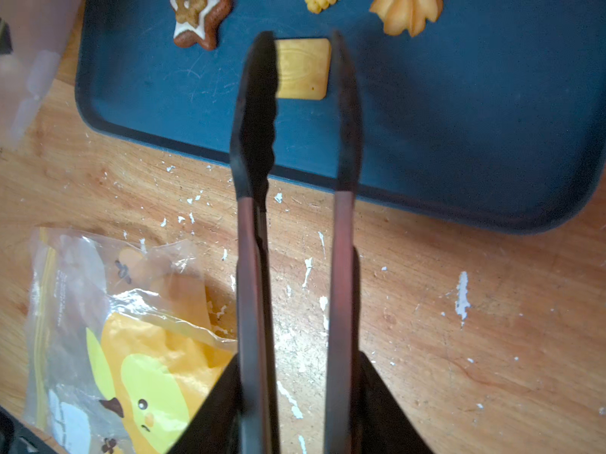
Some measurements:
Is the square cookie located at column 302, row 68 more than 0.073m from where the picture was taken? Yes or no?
Yes.

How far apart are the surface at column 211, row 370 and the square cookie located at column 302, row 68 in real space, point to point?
Approximately 0.201m.

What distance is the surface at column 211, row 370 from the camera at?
Approximately 0.171m.

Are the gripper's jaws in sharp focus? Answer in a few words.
No, they are blurry

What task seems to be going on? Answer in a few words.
Picking up or placing cookies

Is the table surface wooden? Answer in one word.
Yes

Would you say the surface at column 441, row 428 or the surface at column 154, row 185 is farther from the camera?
The surface at column 154, row 185.

